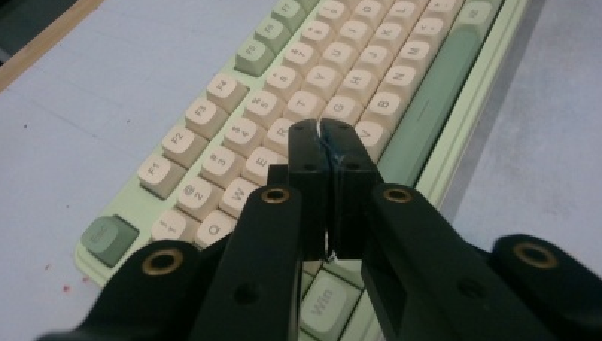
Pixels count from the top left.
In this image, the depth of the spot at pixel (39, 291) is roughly 185 millimeters.
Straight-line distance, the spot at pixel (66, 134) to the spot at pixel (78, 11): 215 millimeters.
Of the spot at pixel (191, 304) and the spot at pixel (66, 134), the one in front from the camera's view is the spot at pixel (191, 304).
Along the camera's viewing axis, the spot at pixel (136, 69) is 272 millimeters out.
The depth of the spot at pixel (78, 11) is 374 millimeters.
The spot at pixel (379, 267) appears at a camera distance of 79 millimeters.
